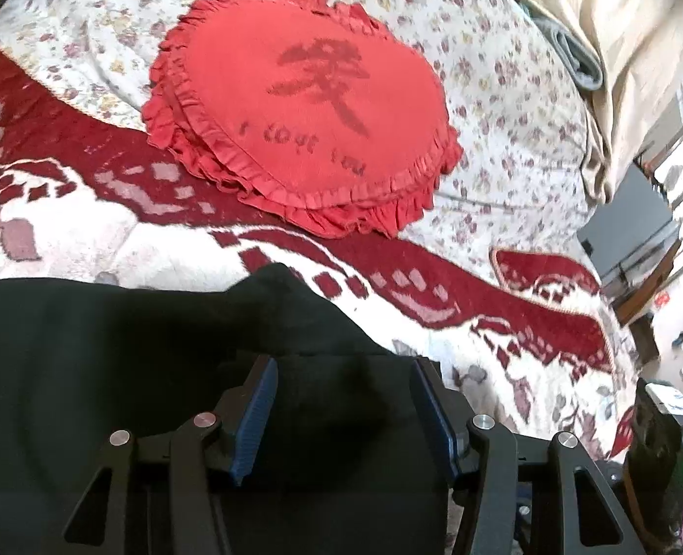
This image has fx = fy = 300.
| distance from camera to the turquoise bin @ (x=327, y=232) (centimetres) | turquoise bin not found |
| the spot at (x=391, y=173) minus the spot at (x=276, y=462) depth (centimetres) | 21.0 |
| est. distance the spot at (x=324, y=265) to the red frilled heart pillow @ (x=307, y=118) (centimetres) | 14.4 |
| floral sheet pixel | (x=517, y=118) |
